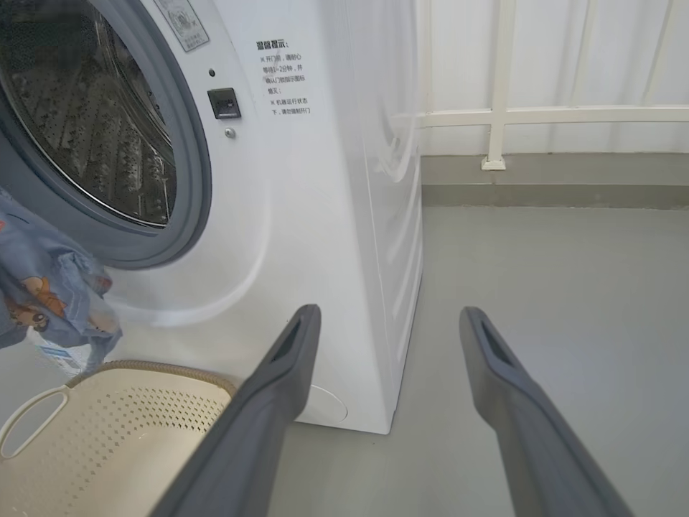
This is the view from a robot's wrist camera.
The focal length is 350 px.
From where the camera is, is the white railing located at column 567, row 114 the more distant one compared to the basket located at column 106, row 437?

yes

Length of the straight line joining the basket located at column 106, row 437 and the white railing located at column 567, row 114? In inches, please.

about 47.4 in

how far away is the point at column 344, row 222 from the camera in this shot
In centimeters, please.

about 29.5 cm

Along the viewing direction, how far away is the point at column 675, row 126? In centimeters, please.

about 87.5 cm

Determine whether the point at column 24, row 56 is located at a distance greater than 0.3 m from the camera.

yes

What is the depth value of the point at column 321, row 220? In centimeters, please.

about 30.1 cm

